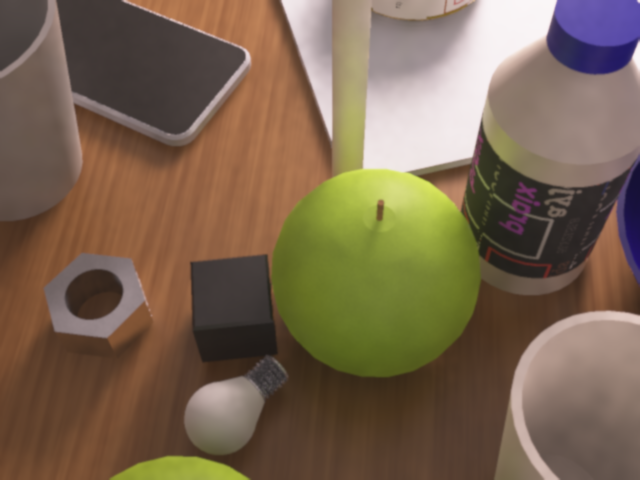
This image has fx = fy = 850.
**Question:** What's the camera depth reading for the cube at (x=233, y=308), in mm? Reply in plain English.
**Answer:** The cube at (x=233, y=308) appears at a camera distance of 340 mm.

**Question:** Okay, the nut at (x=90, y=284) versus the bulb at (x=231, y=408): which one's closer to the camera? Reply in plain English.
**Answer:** When the nut at (x=90, y=284) and the bulb at (x=231, y=408) are compared by distance to the camera, the closer is the bulb.

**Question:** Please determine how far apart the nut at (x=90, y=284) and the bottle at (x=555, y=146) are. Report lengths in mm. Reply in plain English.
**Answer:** Going straight from the nut at (x=90, y=284) to the bottle at (x=555, y=146) covers 206 mm.

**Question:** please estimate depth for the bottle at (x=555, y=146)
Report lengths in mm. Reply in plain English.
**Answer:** The bottle at (x=555, y=146) sits 298 mm from the camera.

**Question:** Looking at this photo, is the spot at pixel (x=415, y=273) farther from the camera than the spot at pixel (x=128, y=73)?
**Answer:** No.

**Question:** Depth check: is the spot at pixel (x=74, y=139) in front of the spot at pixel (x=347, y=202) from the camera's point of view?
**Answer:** No.

